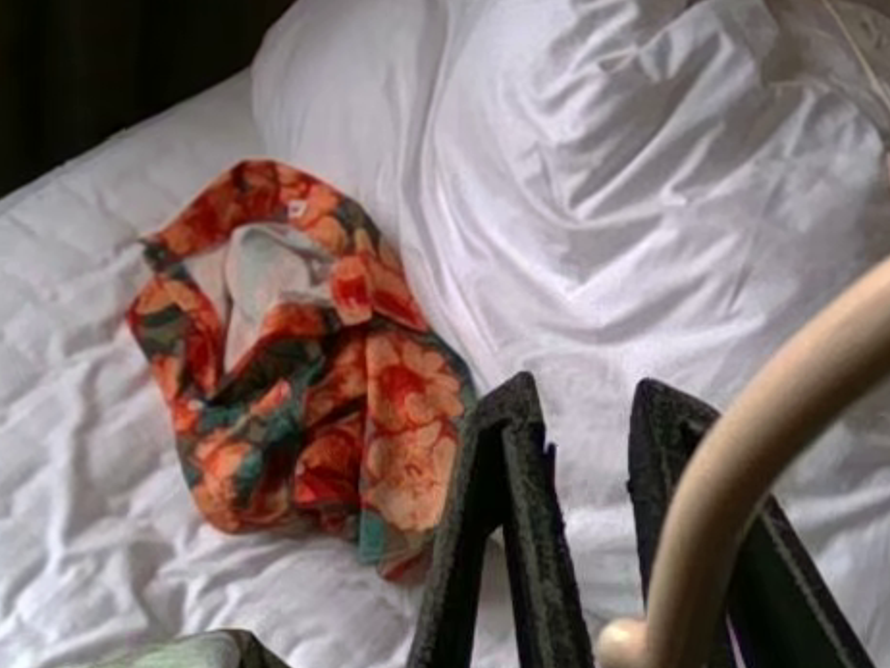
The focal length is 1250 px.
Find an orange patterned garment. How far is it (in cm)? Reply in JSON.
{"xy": [311, 378], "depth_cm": 96.0}
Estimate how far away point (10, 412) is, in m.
0.995
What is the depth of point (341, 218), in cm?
107.9
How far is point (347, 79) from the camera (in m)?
1.173
